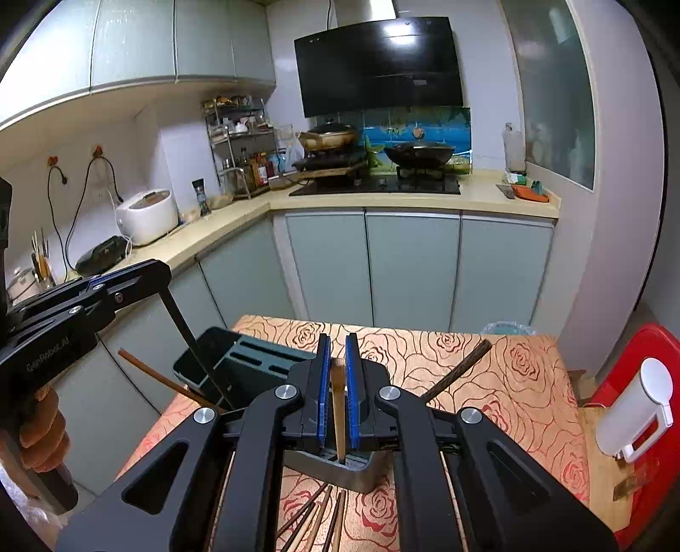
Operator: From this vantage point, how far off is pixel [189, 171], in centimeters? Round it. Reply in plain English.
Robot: Measured from the camera, pixel [189, 171] is 107 cm away.
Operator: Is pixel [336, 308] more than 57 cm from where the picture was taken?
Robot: Yes.
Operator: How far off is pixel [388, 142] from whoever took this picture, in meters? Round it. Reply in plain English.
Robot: In camera coordinates, pixel [388, 142] has a depth of 1.29 m.
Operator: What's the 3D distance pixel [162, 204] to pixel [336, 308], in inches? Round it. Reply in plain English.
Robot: The 3D distance between pixel [162, 204] and pixel [336, 308] comes to 37 in.
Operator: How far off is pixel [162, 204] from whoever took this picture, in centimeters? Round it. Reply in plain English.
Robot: In this image, the depth of pixel [162, 204] is roughly 88 cm.
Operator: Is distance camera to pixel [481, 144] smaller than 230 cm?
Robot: Yes.
